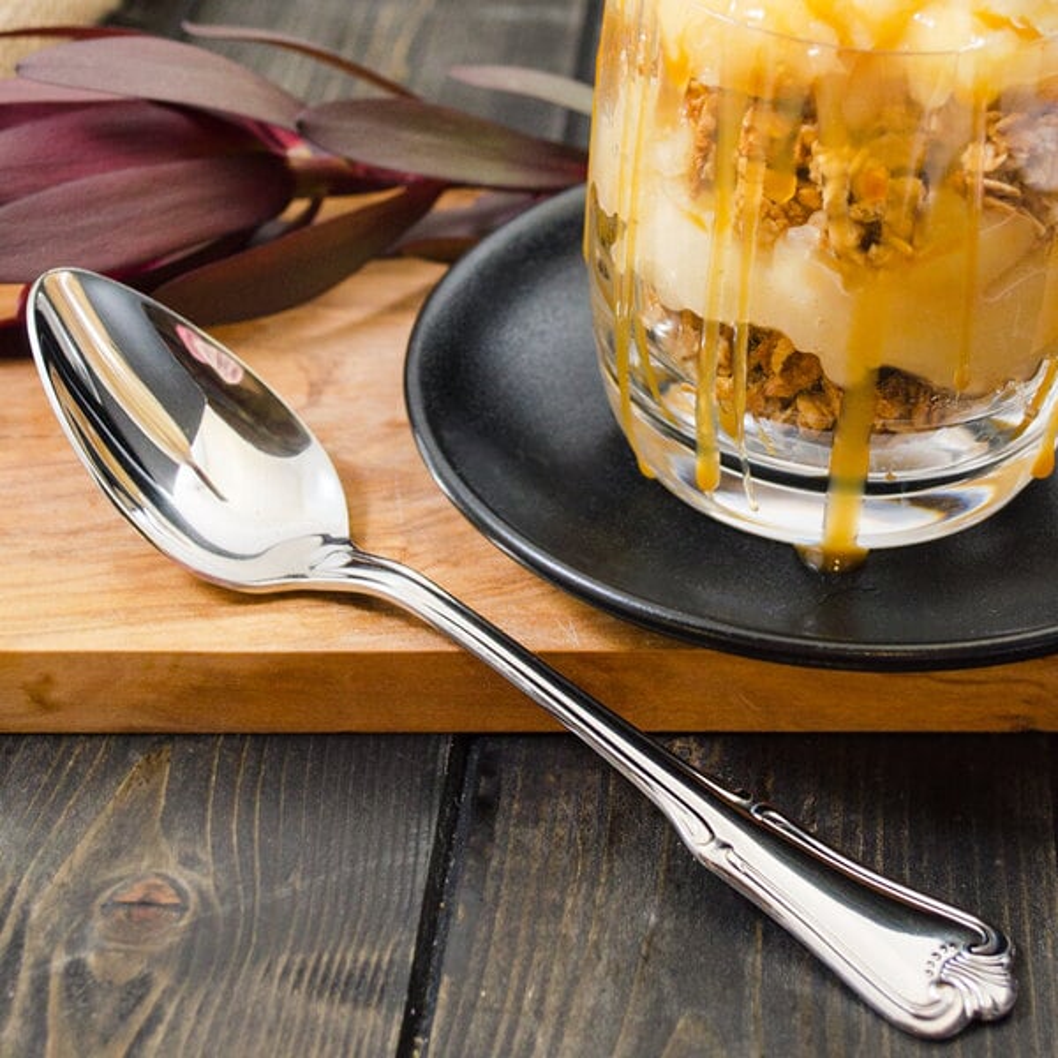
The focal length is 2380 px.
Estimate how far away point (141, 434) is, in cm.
37.2
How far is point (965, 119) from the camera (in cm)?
30.9
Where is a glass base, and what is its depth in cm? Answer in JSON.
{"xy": [808, 492], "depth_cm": 34.9}
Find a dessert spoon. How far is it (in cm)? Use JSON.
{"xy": [295, 536], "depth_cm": 36.8}
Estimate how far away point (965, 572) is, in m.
0.35
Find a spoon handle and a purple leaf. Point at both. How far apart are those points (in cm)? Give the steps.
Spoon handle: pixel (743, 838), depth ~ 32.6 cm
Purple leaf: pixel (295, 261), depth ~ 43.5 cm
Difference in the image plane ~ 11.6 cm
Depth difference = 43.5 - 32.6 = 10.9 cm
Straight-line distance = sqrt(difference in the image plane**2 + depth difference**2) = sqrt(11.6**2 + 10.9**2) = 15.9 cm
